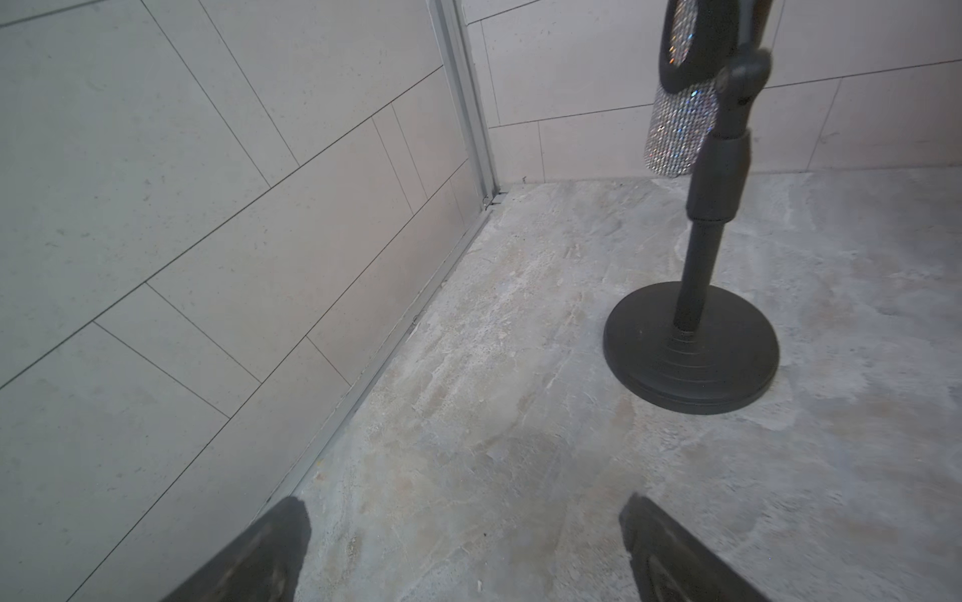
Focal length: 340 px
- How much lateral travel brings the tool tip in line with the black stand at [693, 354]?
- Around 16.1 centimeters to the right.
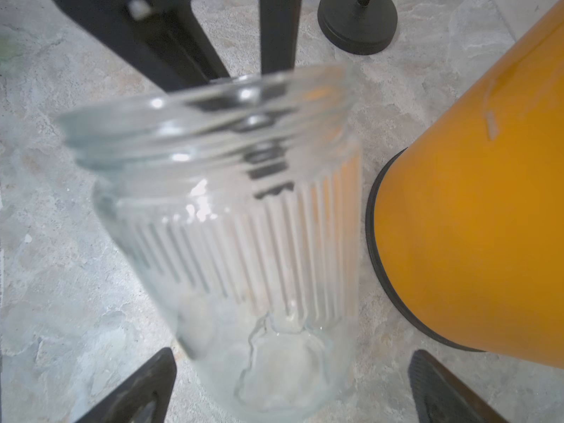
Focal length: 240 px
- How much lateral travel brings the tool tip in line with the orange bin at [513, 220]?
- Around 11.7 centimeters to the right.
